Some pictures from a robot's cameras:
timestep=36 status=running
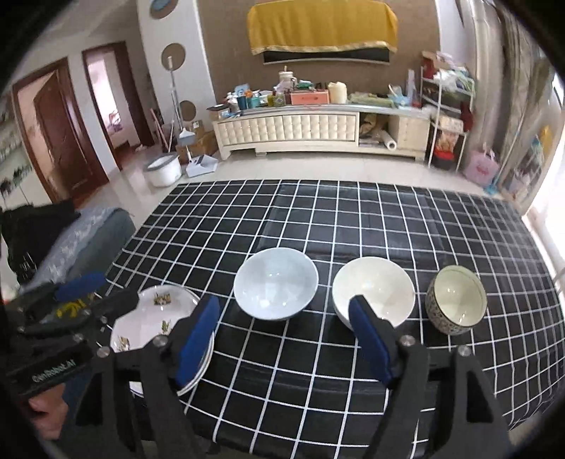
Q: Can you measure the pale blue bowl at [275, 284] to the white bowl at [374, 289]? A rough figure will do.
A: 145 mm
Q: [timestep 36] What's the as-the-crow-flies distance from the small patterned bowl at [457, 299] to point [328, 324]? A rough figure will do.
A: 215 mm
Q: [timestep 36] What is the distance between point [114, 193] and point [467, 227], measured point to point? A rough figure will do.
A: 2648 mm
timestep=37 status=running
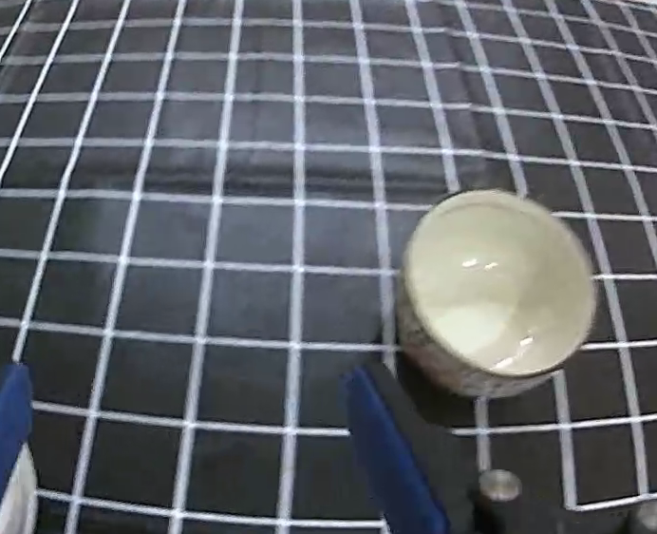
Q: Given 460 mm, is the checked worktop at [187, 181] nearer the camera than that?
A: Yes
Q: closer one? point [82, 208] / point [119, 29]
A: Point [82, 208]
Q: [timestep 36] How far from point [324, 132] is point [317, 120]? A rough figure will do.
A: 108 mm
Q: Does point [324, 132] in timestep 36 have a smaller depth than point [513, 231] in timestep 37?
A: No
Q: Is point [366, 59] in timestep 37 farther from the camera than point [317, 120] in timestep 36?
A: No
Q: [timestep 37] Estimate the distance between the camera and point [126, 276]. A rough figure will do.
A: 311 mm
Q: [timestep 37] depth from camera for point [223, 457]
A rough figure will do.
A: 267 mm
